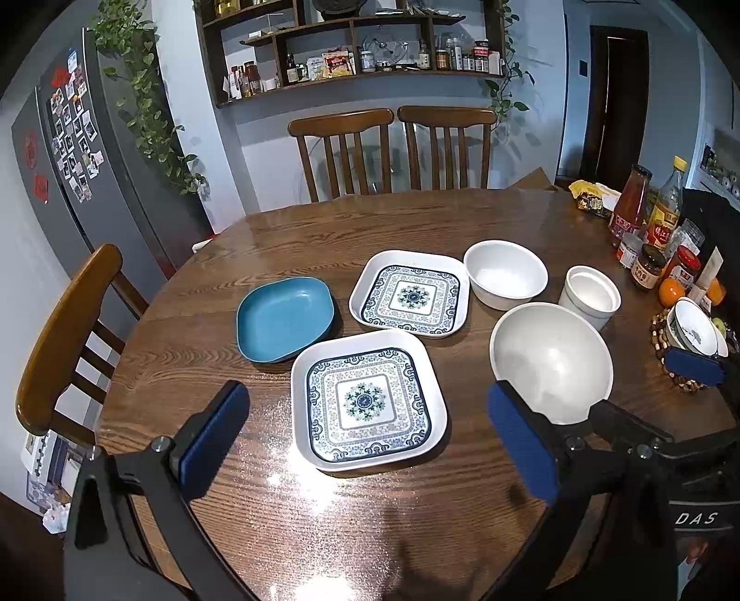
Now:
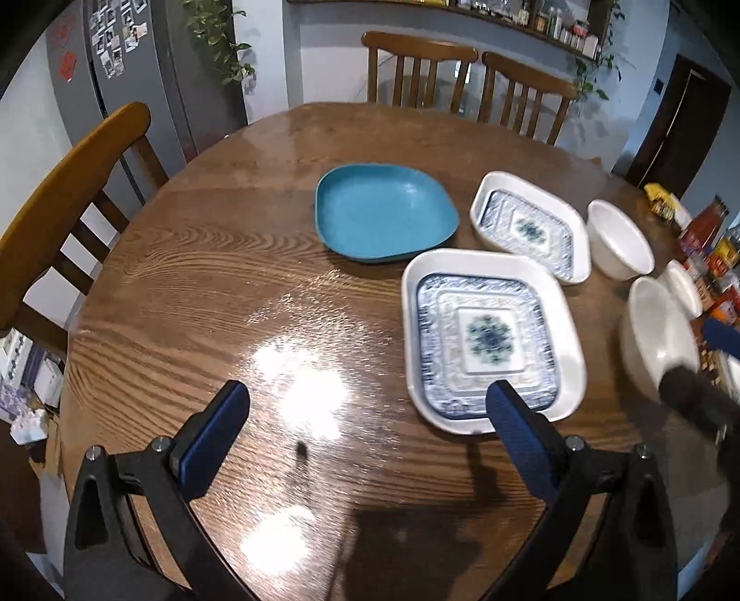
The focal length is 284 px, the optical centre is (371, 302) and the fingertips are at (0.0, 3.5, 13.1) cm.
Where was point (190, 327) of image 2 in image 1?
[175, 420]
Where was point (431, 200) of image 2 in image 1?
[320, 299]
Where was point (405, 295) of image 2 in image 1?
[292, 384]
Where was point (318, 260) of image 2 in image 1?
[246, 365]
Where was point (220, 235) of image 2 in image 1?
[186, 354]
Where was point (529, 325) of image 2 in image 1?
[400, 383]
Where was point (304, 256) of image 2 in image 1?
[237, 364]
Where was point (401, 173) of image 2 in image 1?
[297, 283]
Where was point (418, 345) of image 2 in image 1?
[308, 415]
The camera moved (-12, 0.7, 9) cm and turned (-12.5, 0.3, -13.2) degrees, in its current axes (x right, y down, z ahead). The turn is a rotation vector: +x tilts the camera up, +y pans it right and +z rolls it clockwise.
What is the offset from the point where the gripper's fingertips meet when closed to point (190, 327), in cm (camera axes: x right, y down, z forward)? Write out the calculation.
In image 1: (175, 420)
Lens distortion: too large to triangulate
Estimated depth ≈ 20.2 cm
Right of the camera ≈ -15.0 cm
Down from the camera ≈ 2.1 cm
Offset = (right, down, depth) - fingertips = (-15.0, 2.1, 20.2) - (0.0, 3.5, 13.1) = (-15.0, -1.4, 7.1) cm
Would closing now pinch that exact spot? no
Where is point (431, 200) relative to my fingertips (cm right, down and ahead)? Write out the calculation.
In image 1: (320, 299)
Lens distortion: small
Corrected for the turn = (320, 299) rotated by (12.5, -0.3, 13.2) degrees = (326, 224)
Parallax in x = 326 - 431 = -105 px
Pixels from centre = 326 - 371 = -45 px
Depth = (focal length × move right - pixels from centre × move ahead) / parallax = (284 × (-12) - (-45) × 9) / (-105) = (-3408 - (-405)) / (-105) = -3003 / (-105) = 28.6 cm
Right of the camera ≈ 6.4 cm
Down from the camera ≈ -10.8 cm
Offset = (right, down, depth) - fingertips = (6.4, -10.8, 28.6) - (0.0, 3.5, 13.1) = (6.4, -14.3, 15.5) cm
Would closing now pinch that exact spot? no
